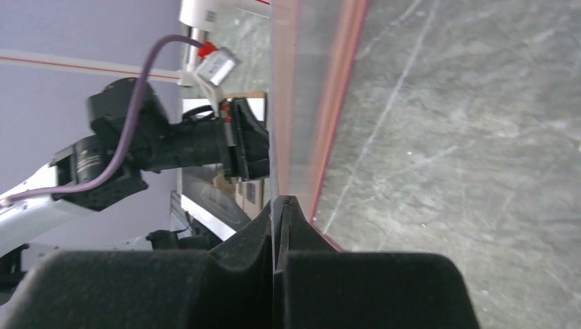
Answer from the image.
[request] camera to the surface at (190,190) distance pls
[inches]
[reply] 31.1
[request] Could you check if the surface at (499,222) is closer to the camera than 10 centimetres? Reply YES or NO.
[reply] NO
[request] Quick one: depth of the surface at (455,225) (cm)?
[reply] 27.2
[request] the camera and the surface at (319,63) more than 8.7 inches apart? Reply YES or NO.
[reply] YES
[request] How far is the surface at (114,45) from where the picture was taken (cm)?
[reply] 73.7
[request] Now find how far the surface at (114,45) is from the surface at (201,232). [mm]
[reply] 514
